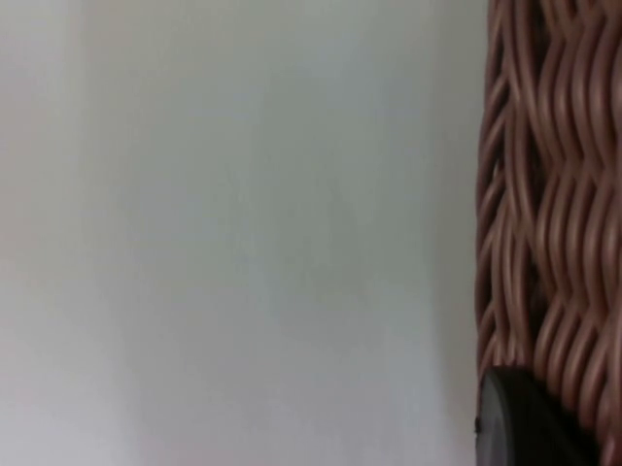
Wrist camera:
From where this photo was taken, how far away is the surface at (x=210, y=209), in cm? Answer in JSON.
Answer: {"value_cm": 23.7}
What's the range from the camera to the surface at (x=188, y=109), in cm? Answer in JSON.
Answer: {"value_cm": 23.7}
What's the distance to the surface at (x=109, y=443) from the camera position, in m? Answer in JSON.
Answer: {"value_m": 0.223}
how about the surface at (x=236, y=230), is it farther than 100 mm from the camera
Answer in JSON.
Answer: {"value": true}
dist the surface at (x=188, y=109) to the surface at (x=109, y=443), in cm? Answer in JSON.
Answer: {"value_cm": 13.1}
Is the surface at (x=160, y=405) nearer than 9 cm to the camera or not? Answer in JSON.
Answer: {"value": false}
